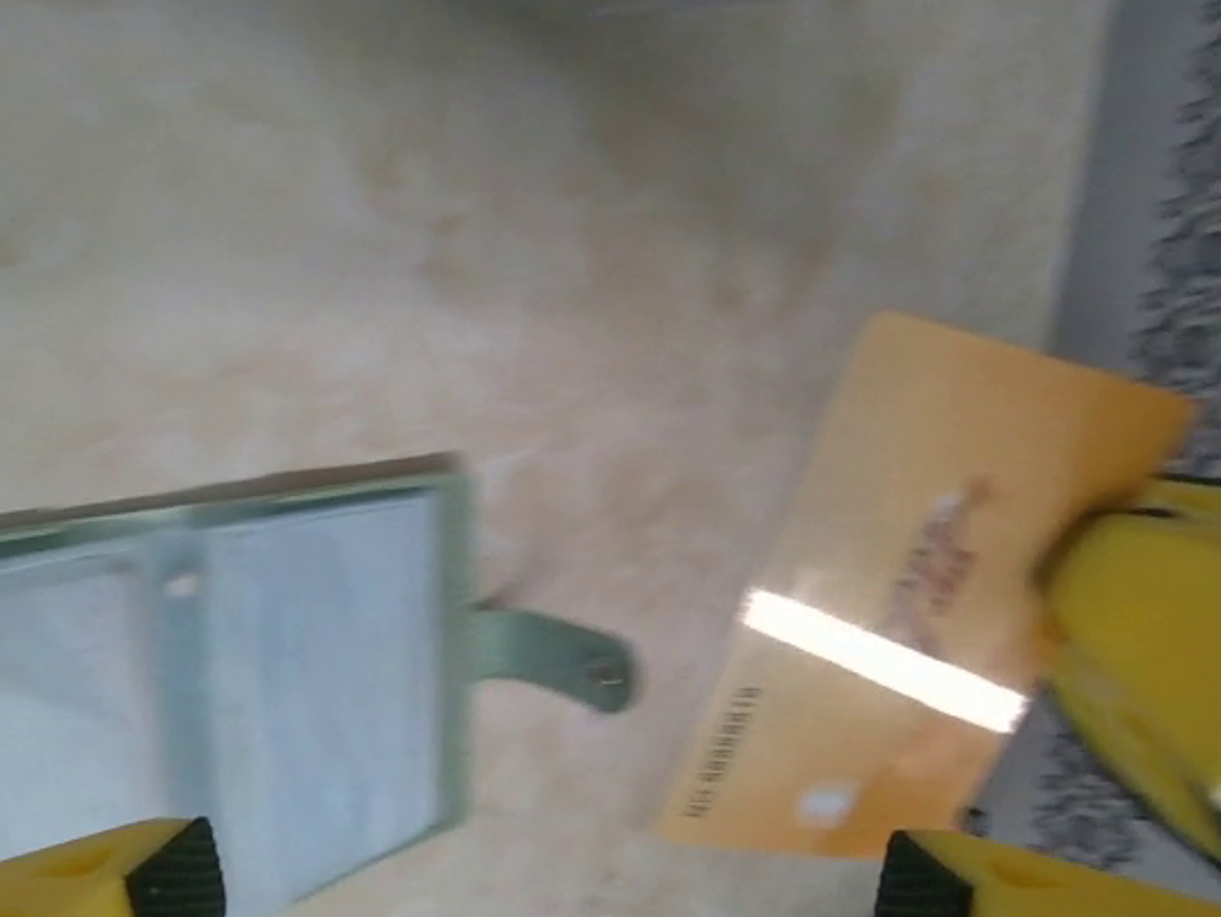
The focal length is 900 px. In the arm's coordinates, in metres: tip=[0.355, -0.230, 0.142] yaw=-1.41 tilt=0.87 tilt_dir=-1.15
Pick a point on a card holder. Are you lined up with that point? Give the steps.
Card holder: at (147, 671)
Where the gripper would land, going straight down: (81, 613)
Error right in the picture ~ 0.011 m
Error up in the picture ~ -0.015 m
Picture right, in the arm's axes = (cos(yaw), sin(yaw)) = (cos(-1.41), sin(-1.41)) = (0.160, -0.987)
Picture up, in the arm's axes = (-sin(yaw), cos(yaw)) = (0.987, 0.160)
Move = error right * picture right + error up * picture up = 0.011 * (0.160, -0.987) + (-0.015) * (0.987, 0.160) = (-0.013, -0.013) m
New position = tip + move = (0.355, -0.230) + (-0.013, -0.013) = (0.342, -0.243) m
Distance to move = sqrt((-0.013)**2 + (-0.013)**2) = 0.018 m
Lined up (within 0.02 m)? 0.018 < 0.02, so yes
